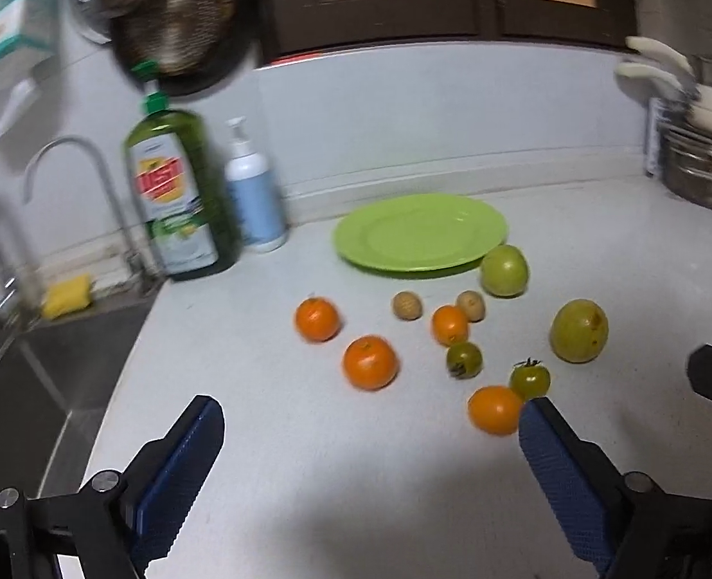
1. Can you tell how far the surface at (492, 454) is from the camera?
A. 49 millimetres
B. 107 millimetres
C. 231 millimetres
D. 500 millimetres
C.
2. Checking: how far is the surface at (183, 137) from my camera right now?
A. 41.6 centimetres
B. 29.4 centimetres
A.
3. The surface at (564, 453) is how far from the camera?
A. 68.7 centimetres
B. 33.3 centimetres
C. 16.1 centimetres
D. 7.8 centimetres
D.
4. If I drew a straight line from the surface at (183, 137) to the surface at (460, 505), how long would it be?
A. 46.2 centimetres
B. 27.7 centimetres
A.
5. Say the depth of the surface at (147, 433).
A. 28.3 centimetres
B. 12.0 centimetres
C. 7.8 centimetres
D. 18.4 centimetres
A.
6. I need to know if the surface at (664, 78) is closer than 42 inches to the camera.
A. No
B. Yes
B.
